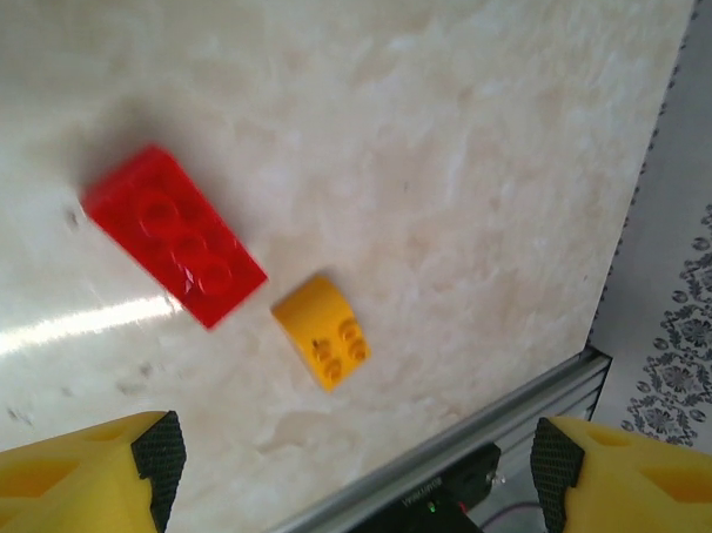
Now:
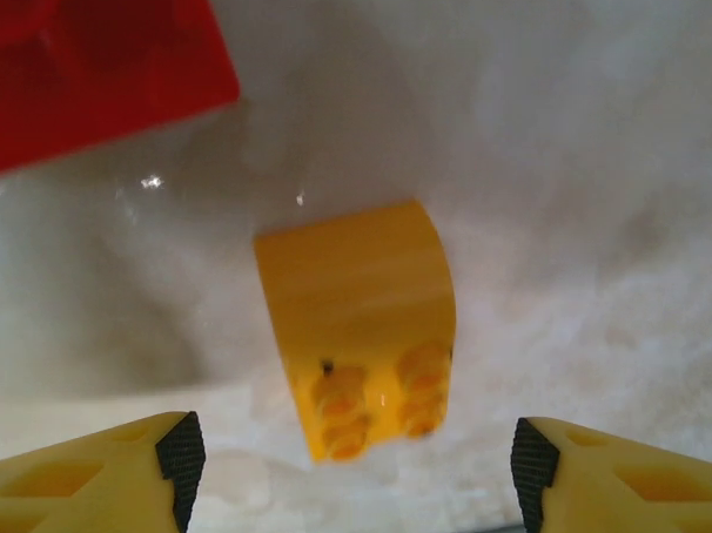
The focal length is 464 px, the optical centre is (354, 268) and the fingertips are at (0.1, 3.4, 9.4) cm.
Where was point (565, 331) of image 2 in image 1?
[413, 294]
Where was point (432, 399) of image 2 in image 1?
[357, 341]
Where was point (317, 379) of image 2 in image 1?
[313, 349]
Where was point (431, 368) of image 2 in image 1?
[350, 329]
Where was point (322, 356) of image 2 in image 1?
[311, 339]
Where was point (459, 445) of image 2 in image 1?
[398, 372]
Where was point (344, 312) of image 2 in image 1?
[312, 322]
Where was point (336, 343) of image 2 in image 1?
[314, 333]
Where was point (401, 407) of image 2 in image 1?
[347, 350]
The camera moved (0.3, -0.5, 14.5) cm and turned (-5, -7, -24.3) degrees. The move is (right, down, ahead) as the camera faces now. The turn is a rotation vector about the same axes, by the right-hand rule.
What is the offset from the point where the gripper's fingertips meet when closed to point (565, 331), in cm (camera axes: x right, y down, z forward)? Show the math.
Same point in image 1: (413, 294)
Lens distortion: small
With the camera's turn undone = (413, 294) rotated by (5, 7, 24.3) degrees = (462, 289)
Parallax in x = 462 - 565 = -103 px
Pixels from centre = 462 - 354 = 108 px
Depth = (focal length × move right - pixels from centre × move ahead) / parallax = (464 × 0.3 - 108 × 14.5) / (-103) = (139.2 - 1566) / (-103) = -1426.8 / (-103) = 13.9 cm
Right of the camera = (x - centre x) × depth / focal length = (565 - 354) × 13.9 / 464 = 6.3 cm
Down from the camera = (y - centre y) × depth / focal length = (331 - 268) × 13.9 / 464 = 1.9 cm
From the fingertips = (right, down, depth) - fingertips = (6.3, 1.9, 13.9) - (0.1, 3.4, 9.4) = (6.2, -1.5, 4.5) cm
Would closing now pinch that exact spot? no
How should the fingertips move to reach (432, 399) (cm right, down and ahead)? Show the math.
Same point in image 1: (357, 341)
Lens distortion: small
With the camera's turn undone = (357, 341) rotated by (5, 7, 24.3) degrees = (390, 308)
Parallax in y = 308 - 399 = -91 px
Pixels from centre = 308 - 268 = 40 px
Depth = (focal length × move down - pixels from centre × move ahead) / parallax = (464 × (-0.5) - 40 × 14.5) / (-91) = (-232 - 580) / (-91) = -812 / (-91) = 8.9 cm
Right of the camera = (x - centre x) × depth / focal length = (432 - 354) × 8.9 / 464 = 1.5 cm
Down from the camera = (y - centre y) × depth / focal length = (399 - 268) × 8.9 / 464 = 2.5 cm
From the fingertips = (right, down, depth) - fingertips = (1.5, 2.5, 8.9) - (0.1, 3.4, 9.4) = (1.4, -0.9, -0.5) cm
Would closing now pinch that exact spot? yes
